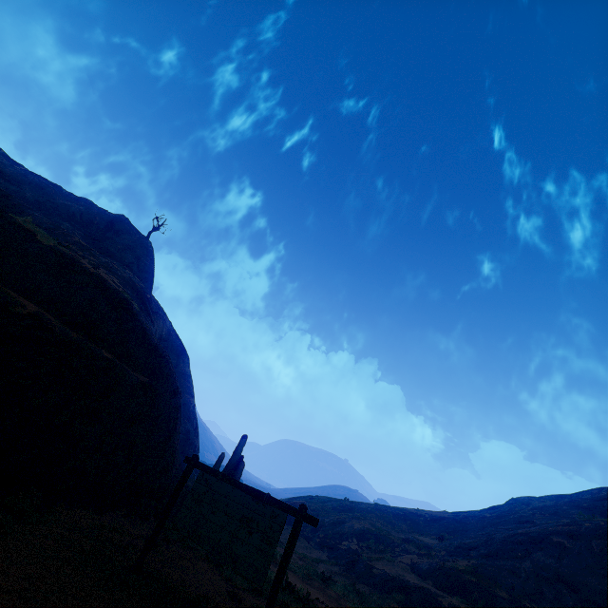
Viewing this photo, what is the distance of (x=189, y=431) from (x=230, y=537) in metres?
25.9

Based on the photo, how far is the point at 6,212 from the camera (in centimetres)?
1266

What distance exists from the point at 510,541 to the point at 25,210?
39.8 metres

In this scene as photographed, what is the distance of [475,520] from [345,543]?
1771 centimetres

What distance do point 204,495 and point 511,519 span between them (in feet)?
123

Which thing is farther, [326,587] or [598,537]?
[598,537]

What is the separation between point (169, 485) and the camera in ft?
39.1

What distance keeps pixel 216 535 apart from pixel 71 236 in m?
22.4

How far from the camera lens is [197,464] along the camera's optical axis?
23.4 feet

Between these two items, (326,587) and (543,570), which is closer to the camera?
(326,587)

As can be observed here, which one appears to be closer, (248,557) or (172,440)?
(248,557)

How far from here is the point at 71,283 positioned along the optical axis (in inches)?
461

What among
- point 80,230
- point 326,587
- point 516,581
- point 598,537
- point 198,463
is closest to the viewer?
point 198,463

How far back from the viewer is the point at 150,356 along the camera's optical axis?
1369 centimetres

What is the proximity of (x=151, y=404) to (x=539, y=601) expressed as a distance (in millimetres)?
22773

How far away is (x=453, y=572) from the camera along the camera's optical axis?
61.1 ft

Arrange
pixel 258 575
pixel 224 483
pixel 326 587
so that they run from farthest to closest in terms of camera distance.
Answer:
pixel 326 587
pixel 224 483
pixel 258 575

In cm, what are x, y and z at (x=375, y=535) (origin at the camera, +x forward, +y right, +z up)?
(2738, 646, -2083)

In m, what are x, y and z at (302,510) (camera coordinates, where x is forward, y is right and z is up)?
(5.75, -0.03, -3.91)

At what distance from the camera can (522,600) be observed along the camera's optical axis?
16.5m

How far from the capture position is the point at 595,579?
17.2m

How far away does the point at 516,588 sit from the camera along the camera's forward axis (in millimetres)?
17531

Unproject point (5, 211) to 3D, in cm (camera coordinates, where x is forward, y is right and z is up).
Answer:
(1266, -1244, 386)
